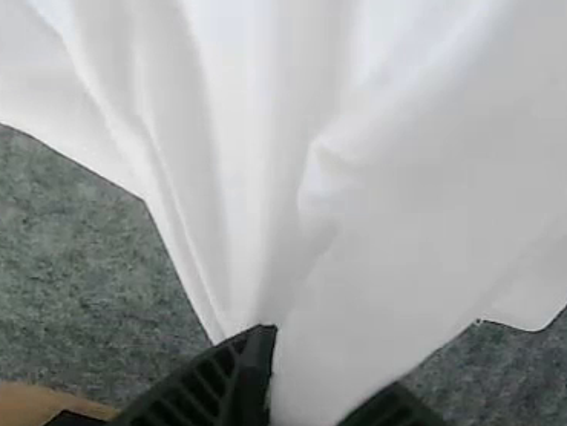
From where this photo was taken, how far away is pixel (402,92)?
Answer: About 13.5 cm from the camera.
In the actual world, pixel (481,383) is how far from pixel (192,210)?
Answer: About 9.0 cm.
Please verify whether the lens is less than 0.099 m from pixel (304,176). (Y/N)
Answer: N
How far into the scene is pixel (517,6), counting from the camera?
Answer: Depth: 12.5 cm.
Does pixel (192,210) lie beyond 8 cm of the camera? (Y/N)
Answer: Y
